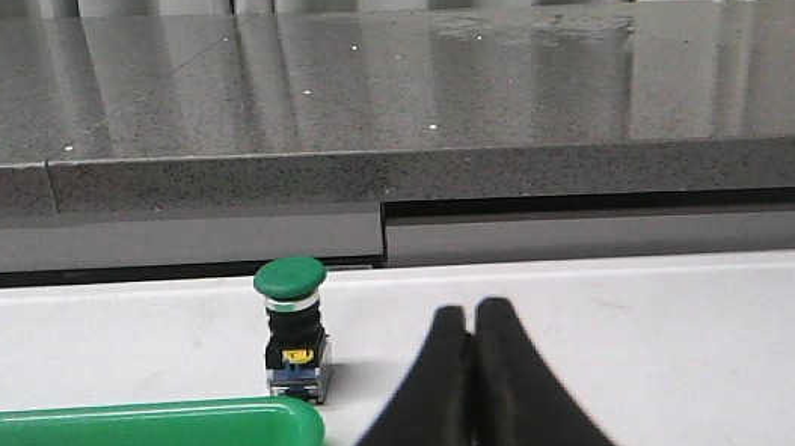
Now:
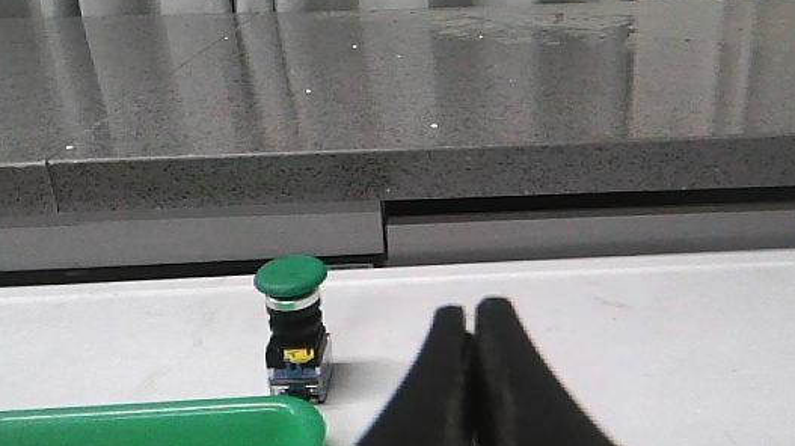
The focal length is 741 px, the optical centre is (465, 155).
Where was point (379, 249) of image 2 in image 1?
[378, 250]
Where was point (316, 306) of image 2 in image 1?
[315, 307]
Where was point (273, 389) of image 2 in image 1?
[273, 390]
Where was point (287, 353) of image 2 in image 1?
[286, 354]
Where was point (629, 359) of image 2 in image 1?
[628, 360]
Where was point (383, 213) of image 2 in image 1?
[383, 214]
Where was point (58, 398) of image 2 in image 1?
[57, 399]
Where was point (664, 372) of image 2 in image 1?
[662, 373]
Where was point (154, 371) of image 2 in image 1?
[153, 372]
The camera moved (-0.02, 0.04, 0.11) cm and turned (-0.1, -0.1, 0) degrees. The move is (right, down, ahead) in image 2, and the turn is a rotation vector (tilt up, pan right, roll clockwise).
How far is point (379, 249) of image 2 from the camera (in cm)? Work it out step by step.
Same point in image 1: (378, 250)
Lens distortion: small
Corrected for the turn = (378, 250) rotated by (0.1, 0.1, 0) degrees = (379, 249)
Disparity in x = 379 - 379 = 0 px, too small to triangulate
Depth ≈ 56.3 cm
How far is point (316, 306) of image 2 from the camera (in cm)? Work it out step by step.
Same point in image 1: (315, 307)
Lens distortion: small
Corrected for the turn = (315, 307) rotated by (0.1, 0.1, 0) degrees = (316, 306)
Disparity in x = 316 - 316 = 0 px, too small to triangulate
Depth ≈ 40.7 cm
